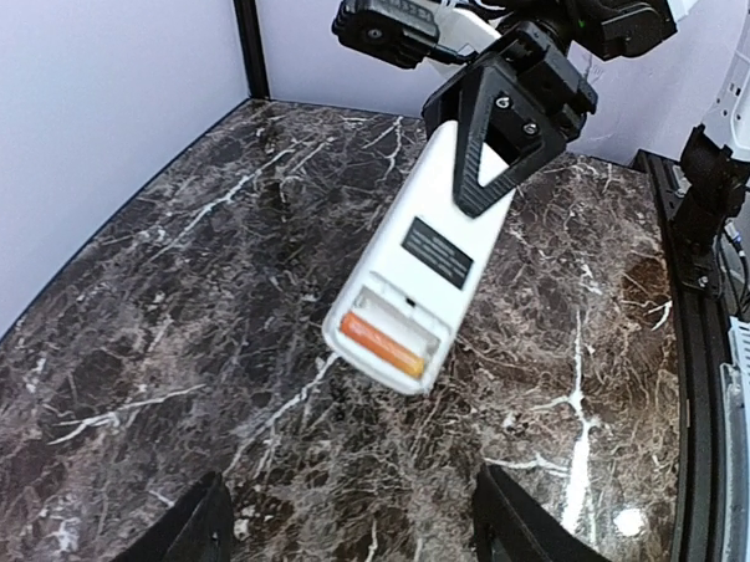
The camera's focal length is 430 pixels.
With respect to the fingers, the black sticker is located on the right.
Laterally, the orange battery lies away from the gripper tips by 0.2 centimeters to the right.
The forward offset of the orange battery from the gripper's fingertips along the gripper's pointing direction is 8.3 centimeters.
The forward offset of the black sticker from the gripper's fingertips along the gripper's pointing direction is 11.1 centimeters.
